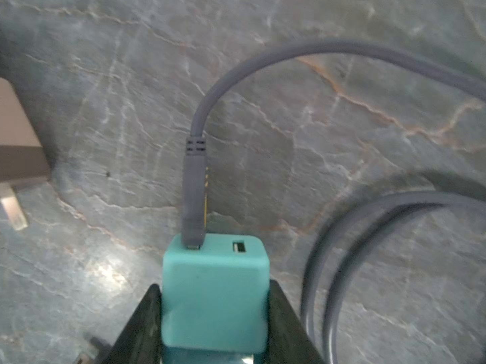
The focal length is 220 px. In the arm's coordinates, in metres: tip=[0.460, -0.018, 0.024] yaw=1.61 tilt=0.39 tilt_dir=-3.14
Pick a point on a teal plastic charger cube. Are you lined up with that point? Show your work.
Teal plastic charger cube: at (216, 289)
Going straight down, the gripper lands at: (210, 298)
Offset right in the picture ≈ 0.002 m
Offset up in the picture ≈ 0.012 m
Picture right, in the arm's axes = (cos(yaw), sin(yaw)) = (cos(1.61), sin(1.61)) = (-0.039, 0.999)
Picture up, in the arm's axes = (-sin(yaw), cos(yaw)) = (-0.999, -0.039)
Move = offset right * picture right + offset up * picture up = 0.002 * (-0.039, 0.999) + 0.012 * (-0.999, -0.039) = (-0.012, 0.002) m
New position = tip + move = (0.460, -0.018) + (-0.012, 0.002) = (0.448, -0.016) m
Length of the move = sqrt((-0.012)^2 + 0.002^2) = 0.012 m
Lined up (within 0.02 m)? 0.012 < 0.02, so yes
